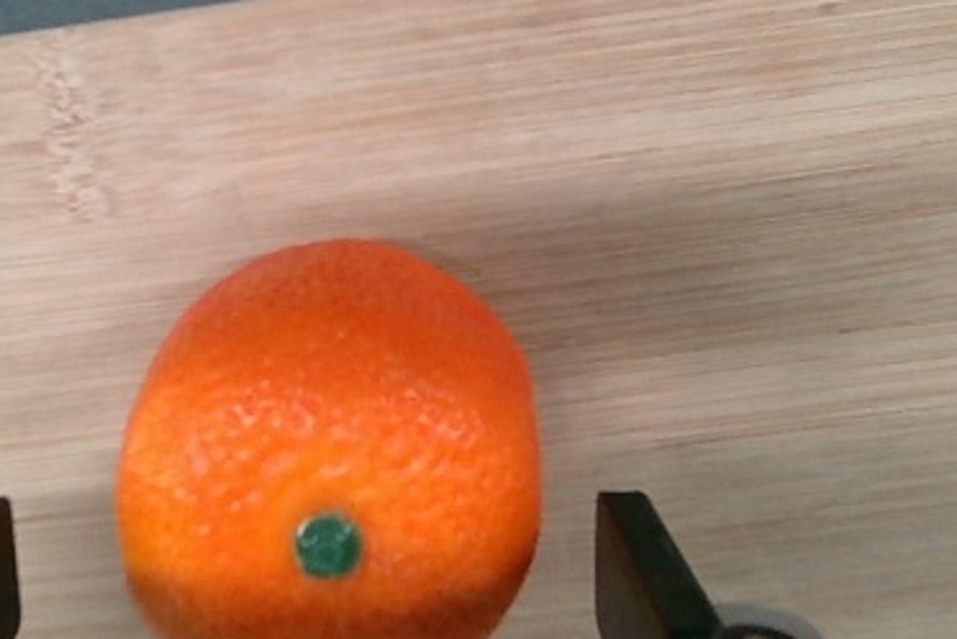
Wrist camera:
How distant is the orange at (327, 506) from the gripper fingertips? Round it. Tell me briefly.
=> Measured at the fingertips, my distance to the orange at (327, 506) is 4 cm.
